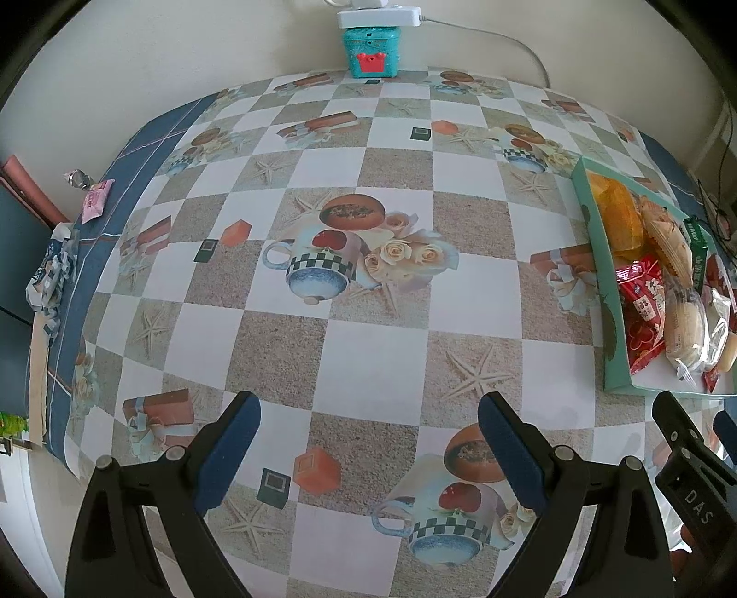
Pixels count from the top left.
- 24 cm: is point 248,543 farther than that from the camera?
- Nope.
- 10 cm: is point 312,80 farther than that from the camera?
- Yep.
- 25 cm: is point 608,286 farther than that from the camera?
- Nope.
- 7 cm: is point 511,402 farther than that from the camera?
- Yep.
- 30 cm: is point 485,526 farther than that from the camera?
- Nope.
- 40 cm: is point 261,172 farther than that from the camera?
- Nope.
